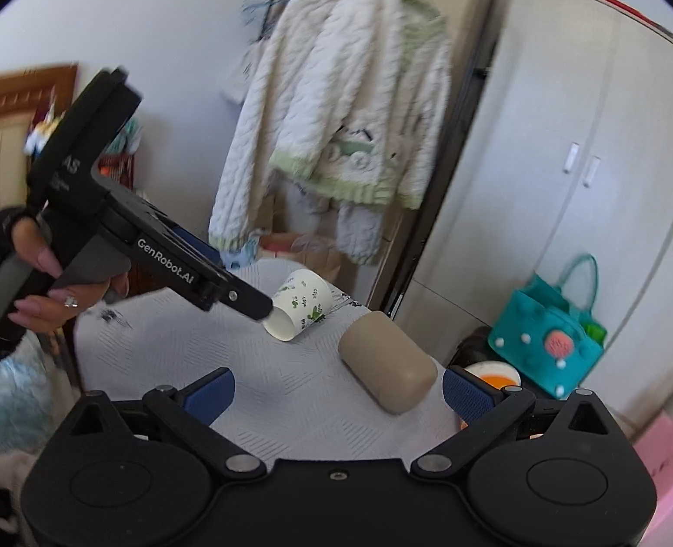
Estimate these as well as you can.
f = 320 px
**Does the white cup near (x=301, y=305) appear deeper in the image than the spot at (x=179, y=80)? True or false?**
False

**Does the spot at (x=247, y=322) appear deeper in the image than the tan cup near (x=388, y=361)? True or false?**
True

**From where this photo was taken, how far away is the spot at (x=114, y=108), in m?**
0.112

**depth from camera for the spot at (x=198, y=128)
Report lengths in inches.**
48.8

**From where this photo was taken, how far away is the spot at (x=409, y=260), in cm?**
105.7

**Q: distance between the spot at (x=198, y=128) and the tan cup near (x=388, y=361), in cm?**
134.3

